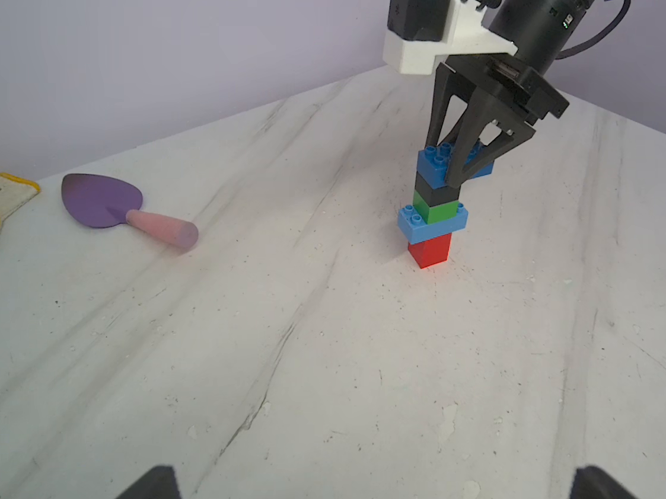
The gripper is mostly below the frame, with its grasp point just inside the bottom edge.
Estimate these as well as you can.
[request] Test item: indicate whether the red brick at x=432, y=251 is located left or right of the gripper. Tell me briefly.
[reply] My answer: right.
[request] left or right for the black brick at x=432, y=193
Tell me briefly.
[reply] Right!
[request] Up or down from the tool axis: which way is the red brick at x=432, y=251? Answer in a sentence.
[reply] Go down.
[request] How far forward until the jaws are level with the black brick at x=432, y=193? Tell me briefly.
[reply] 28.6 centimeters from the fingertips.
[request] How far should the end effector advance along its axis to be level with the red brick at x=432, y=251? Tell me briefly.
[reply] Around 31.6 centimeters to go.
